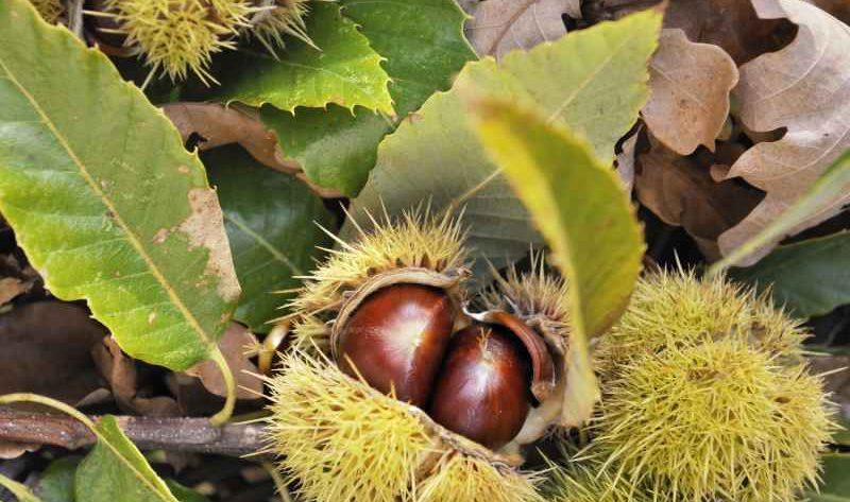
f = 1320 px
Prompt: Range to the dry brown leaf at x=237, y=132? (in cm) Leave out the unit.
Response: 34.4

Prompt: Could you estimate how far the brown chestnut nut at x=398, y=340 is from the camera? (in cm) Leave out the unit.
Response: 30.5

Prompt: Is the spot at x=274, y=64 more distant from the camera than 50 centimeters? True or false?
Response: False

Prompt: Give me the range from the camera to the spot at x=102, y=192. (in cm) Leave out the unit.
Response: 31.4

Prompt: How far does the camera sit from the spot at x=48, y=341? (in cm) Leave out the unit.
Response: 36.2

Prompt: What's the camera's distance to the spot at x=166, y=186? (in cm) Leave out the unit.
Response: 31.6

